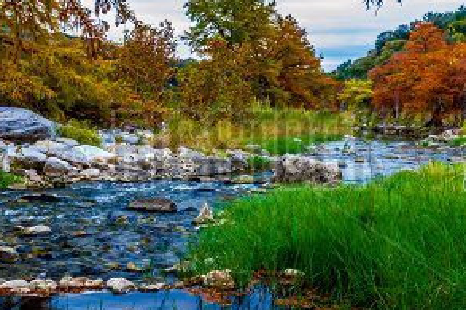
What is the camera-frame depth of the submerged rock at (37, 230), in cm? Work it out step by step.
Opposite edges: (20, 231), (51, 228)
True size across the view ≈ 32.1 cm
Size in pixels = √((51 − 20)² + (231 − 228)²) = 31 px
Focal length ≈ 560 px
Depth = focal length × true size / size in pixels = 560 × 32.1 / 31 = 579.9 cm
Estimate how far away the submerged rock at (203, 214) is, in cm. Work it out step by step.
Opposite edges: (204, 203), (204, 224)
True size across the view ≈ 24.3 cm
Size in pixels = 224 − 203 = 21 px
Depth = focal length × true size / size in pixels = 560 × 24.3 / 21 = 648.0 cm
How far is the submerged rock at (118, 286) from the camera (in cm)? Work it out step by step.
Opposite edges: (105, 285), (135, 285)
True size across the view ≈ 20.9 cm
Size in pixels = 135 − 105 = 30 px
Depth = focal length × true size / size in pixels = 560 × 20.9 / 30 = 390.1 cm
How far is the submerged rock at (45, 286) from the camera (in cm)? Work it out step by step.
Opposite edges: (30, 285), (57, 285)
True size across the view ≈ 18.7 cm
Size in pixels = 57 − 30 = 27 px
Depth = focal length × true size / size in pixels = 560 × 18.7 / 27 = 387.9 cm
